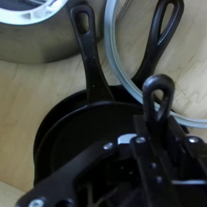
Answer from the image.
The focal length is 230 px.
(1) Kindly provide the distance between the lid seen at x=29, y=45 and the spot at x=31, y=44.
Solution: 0.4 centimetres.
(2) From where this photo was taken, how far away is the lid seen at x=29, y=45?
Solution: 30.8 centimetres.
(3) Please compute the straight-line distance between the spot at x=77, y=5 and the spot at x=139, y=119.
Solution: 17.8 centimetres.
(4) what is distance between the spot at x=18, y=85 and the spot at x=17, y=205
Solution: 30.8 centimetres.
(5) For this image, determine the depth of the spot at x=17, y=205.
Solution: 8.1 centimetres.
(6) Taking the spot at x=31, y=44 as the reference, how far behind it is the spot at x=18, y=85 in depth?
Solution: 5.7 centimetres.
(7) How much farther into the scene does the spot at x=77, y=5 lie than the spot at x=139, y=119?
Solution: 11.3 centimetres.
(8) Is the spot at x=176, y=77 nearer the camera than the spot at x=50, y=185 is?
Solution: Nope.
